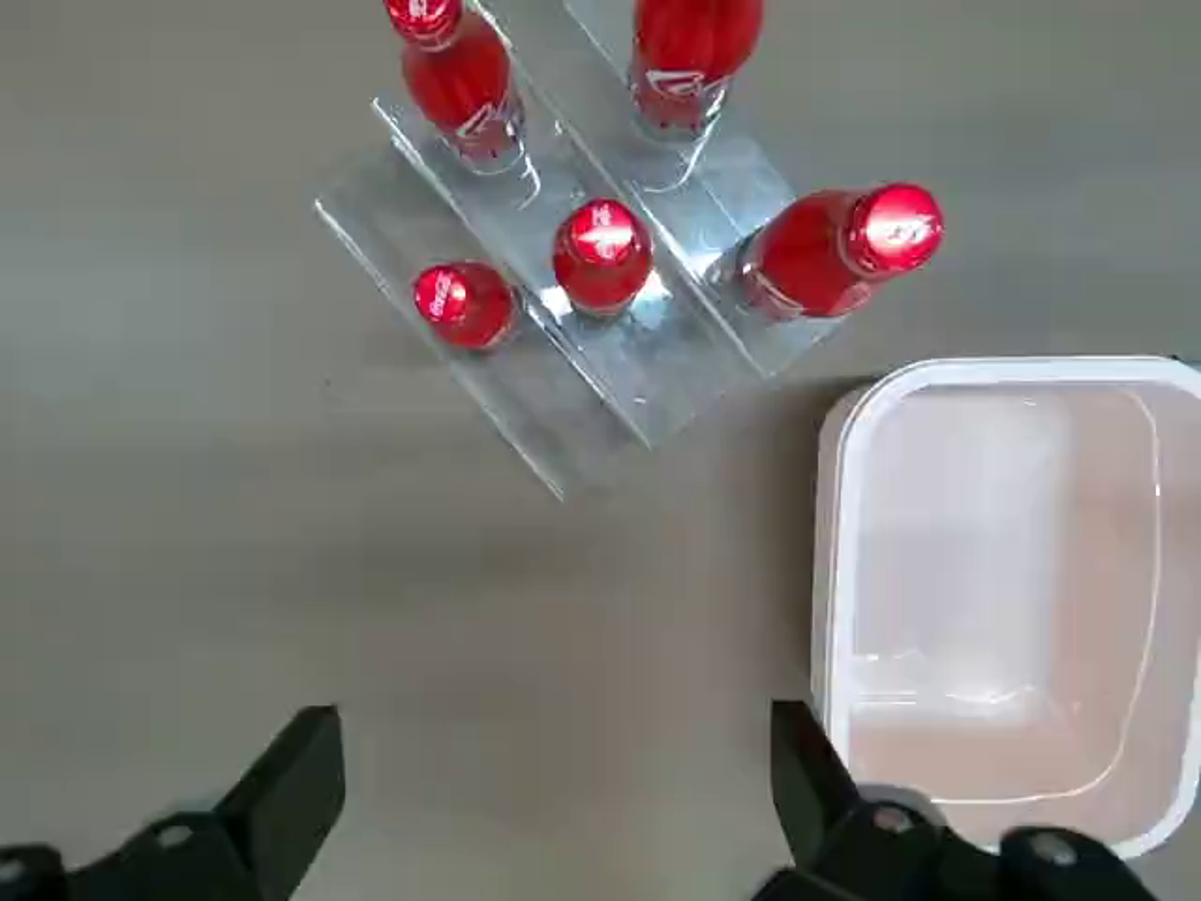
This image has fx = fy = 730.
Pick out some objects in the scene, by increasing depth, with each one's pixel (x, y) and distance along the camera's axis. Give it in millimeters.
- red bottle: [824, 256], 258 mm
- red bottle: [687, 53], 280 mm
- red bottle: [603, 254], 286 mm
- red bottle: [456, 68], 321 mm
- red bottle: [468, 305], 354 mm
- clear acrylic display stand: [659, 365], 535 mm
- clear acrylic display stand: [530, 391], 563 mm
- white plastic container: [1006, 627], 586 mm

